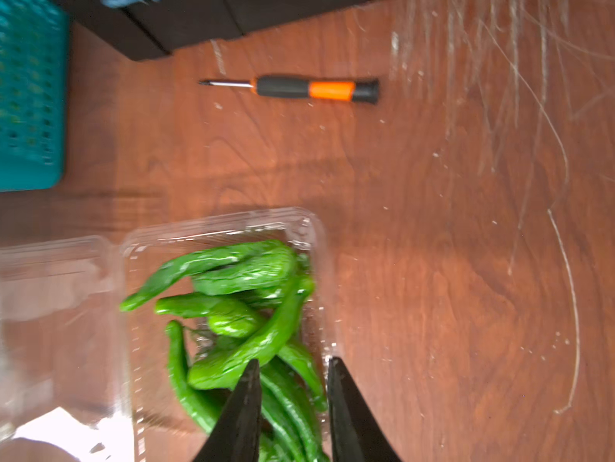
From the camera, how far is the spot at [49, 120]?

approximately 210 mm

Who is nearer to the camera, the spot at [173, 188] or the spot at [392, 337]?

the spot at [392, 337]

How far is the spot at [220, 236] from where the picture was taken?

approximately 202 mm

From the camera, how far is the spot at [455, 84]?

approximately 178 mm

Please determine how far apart the spot at [324, 370] and the spot at [392, 337] are.

approximately 52 mm

For the log: distance between the spot at [150, 393] and the spot at [455, 84]?

approximately 315 mm

